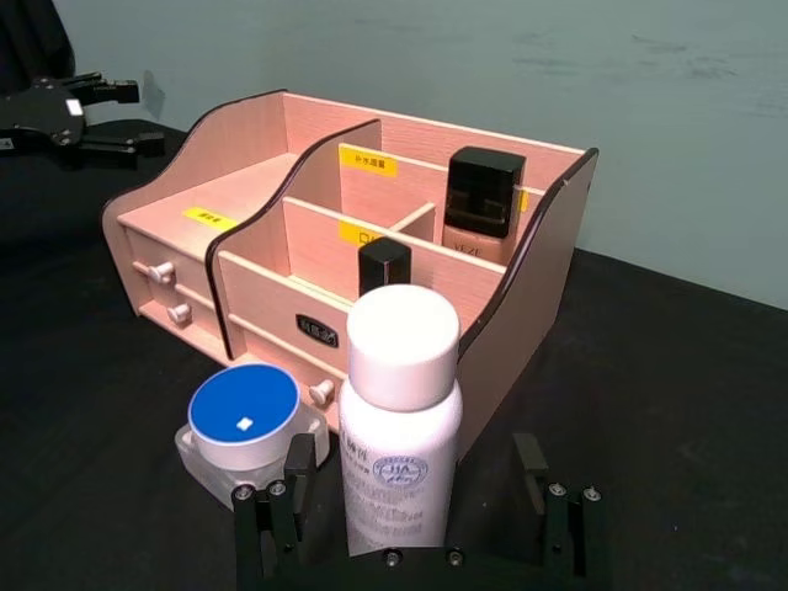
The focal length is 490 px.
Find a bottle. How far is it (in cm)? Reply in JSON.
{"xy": [400, 399], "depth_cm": 14.7}
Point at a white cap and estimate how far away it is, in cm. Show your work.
Position in the image: (403, 326)
Opposite edges: (403, 285), (403, 410)
Apparent size = 410 − 285 = 125 px
True size ≈ 4.0 cm
Depth = focal length × true size / apparent size = 490 × 4.0 / 125 = 15.7 cm
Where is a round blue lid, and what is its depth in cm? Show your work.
Position in the image: (241, 403)
Opposite edges: (190, 403), (297, 403)
Apparent size = 297 − 190 = 107 px
True size ≈ 5.3 cm
Depth = focal length × true size / apparent size = 490 × 5.3 / 107 = 24.3 cm
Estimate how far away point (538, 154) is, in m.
0.32
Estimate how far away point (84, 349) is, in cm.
35.0
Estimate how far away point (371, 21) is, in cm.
50.9
